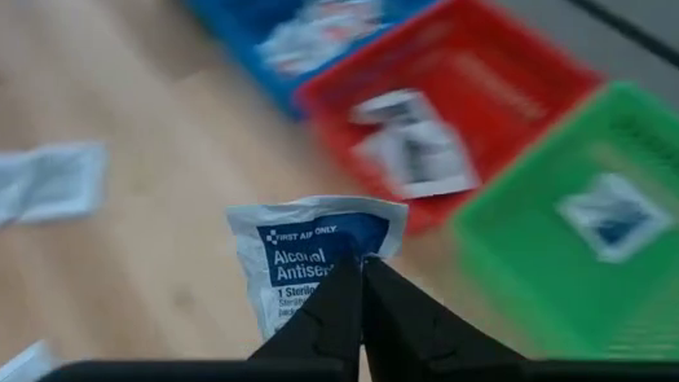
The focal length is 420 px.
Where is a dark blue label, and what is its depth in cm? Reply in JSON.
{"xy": [307, 245], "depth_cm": 10.7}
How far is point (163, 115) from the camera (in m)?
0.309
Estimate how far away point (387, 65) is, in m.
0.283
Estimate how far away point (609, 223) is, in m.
0.264
